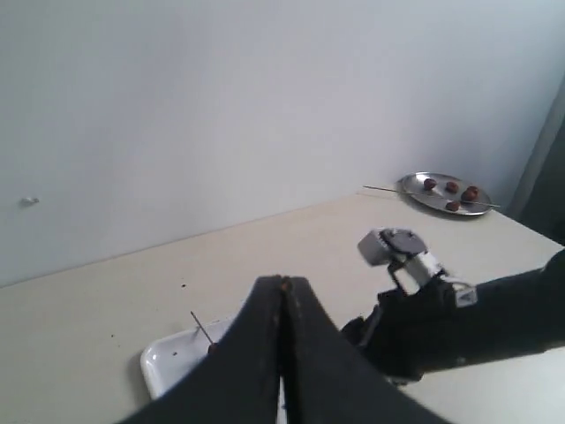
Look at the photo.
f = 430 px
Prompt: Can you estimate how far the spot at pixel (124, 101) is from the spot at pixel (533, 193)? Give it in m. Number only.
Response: 1.297

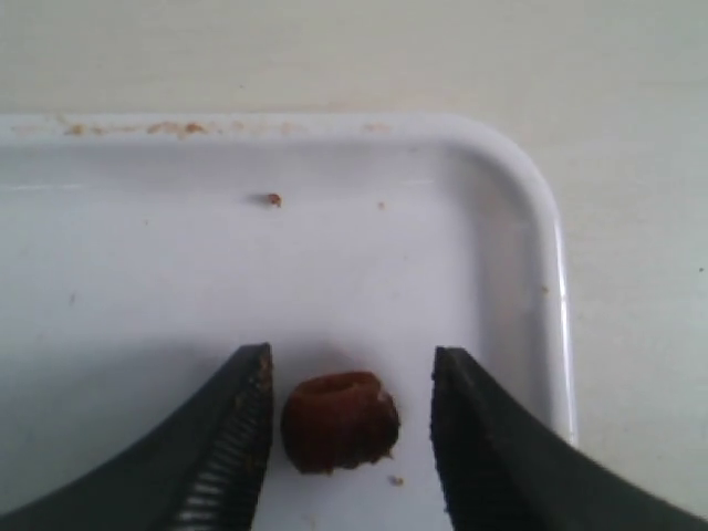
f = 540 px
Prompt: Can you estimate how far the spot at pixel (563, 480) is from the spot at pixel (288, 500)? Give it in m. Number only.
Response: 0.079

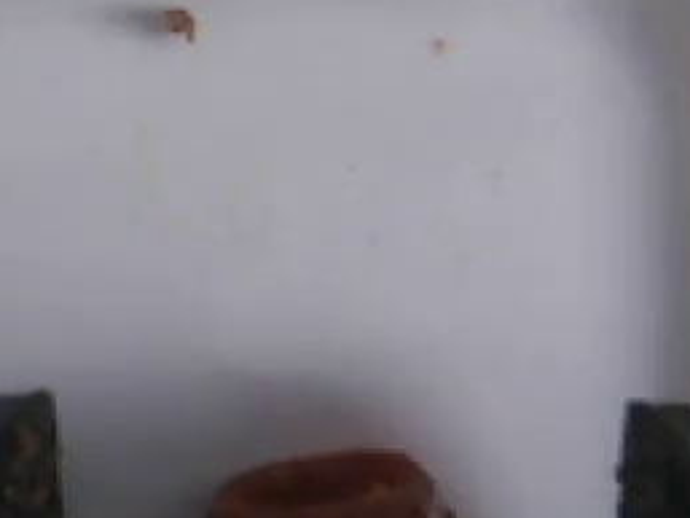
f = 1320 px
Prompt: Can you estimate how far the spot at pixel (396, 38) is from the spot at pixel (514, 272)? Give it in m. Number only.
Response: 0.027

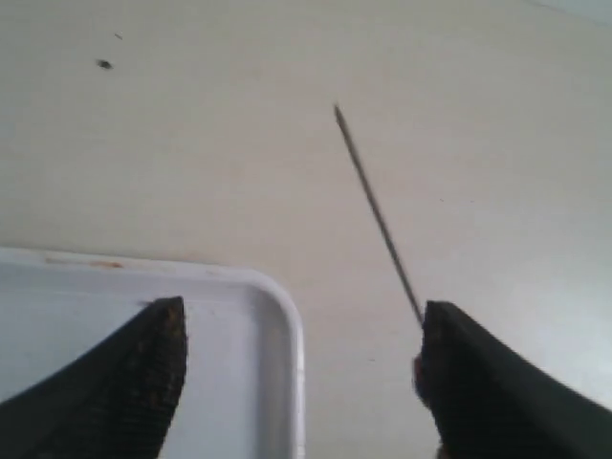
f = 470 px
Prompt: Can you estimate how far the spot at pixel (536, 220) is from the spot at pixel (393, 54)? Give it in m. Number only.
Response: 0.146

